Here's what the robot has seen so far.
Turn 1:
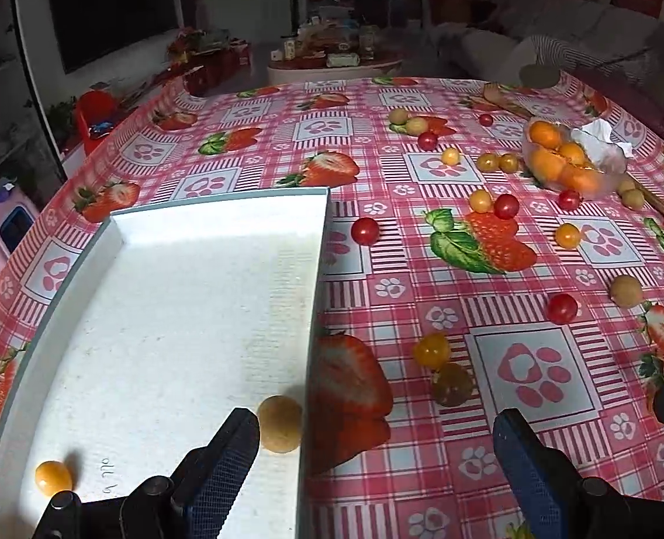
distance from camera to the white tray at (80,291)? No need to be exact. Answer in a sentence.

The estimated depth of the white tray at (80,291) from the camera is 242 mm.

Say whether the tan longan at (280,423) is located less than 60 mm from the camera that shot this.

no

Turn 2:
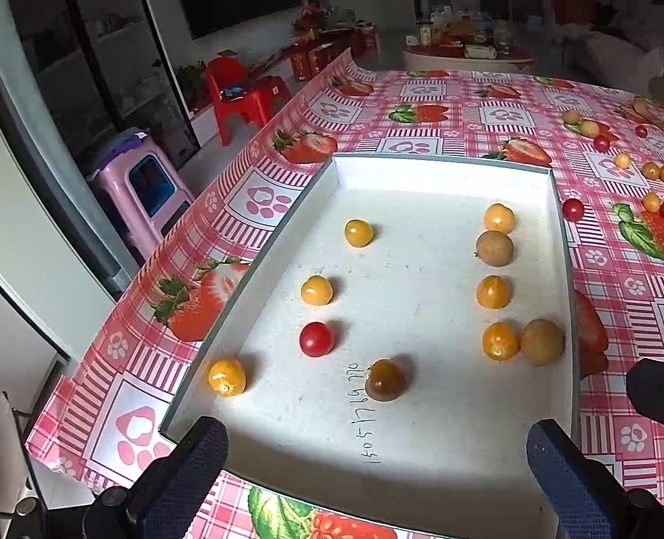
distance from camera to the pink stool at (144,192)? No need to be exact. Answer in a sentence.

The pink stool at (144,192) has a depth from the camera of 1299 mm.

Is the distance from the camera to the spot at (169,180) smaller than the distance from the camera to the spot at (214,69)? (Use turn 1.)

yes

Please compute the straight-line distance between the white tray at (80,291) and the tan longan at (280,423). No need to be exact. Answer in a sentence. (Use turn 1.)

Going straight from the white tray at (80,291) to the tan longan at (280,423) covers 211 mm.

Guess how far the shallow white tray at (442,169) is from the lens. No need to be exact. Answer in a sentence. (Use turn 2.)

The shallow white tray at (442,169) lies at roughly 308 mm from the camera.

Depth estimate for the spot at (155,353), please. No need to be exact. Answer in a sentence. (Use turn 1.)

In camera coordinates, the spot at (155,353) has a depth of 208 mm.

